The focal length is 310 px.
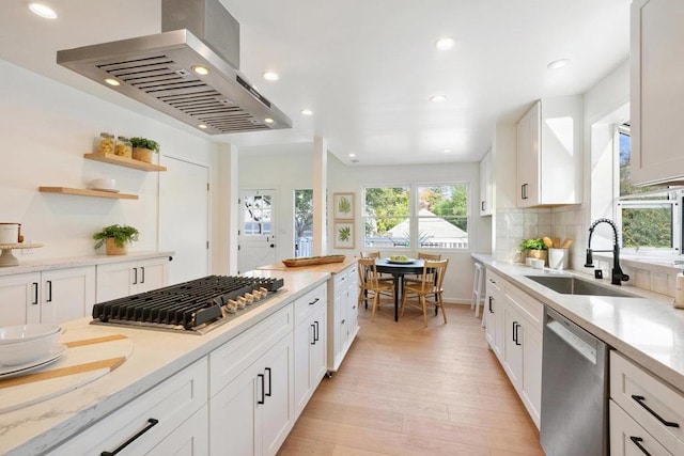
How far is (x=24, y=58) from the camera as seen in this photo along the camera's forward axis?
2260 millimetres

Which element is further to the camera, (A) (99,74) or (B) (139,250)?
(B) (139,250)

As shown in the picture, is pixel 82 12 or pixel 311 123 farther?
pixel 311 123

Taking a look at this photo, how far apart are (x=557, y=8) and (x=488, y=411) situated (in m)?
2.49

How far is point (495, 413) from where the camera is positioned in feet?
7.07

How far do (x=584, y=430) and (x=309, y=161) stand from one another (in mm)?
5359

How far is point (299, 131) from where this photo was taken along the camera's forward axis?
388 centimetres

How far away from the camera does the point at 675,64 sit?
1297mm

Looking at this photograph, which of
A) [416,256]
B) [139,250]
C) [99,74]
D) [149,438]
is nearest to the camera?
[149,438]

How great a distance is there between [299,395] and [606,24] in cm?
280

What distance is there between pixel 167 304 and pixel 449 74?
7.86ft

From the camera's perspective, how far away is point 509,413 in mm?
2152

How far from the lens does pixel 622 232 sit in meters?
2.46

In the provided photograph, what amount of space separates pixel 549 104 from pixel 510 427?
261 centimetres

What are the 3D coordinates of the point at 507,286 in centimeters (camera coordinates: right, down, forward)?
(134, 48, 254)

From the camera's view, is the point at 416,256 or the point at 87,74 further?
the point at 416,256

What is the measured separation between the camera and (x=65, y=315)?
235 centimetres

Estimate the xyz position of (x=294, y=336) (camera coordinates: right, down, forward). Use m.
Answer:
(-0.28, 0.64, 1.84)

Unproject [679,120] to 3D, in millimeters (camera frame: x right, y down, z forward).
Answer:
(1371, -439, 1273)

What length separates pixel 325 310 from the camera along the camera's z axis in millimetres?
2486

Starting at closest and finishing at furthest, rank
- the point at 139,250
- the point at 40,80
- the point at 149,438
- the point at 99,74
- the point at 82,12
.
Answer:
the point at 149,438 → the point at 99,74 → the point at 82,12 → the point at 40,80 → the point at 139,250

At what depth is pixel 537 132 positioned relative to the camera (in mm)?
2834

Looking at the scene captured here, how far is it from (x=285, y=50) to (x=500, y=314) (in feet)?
8.85
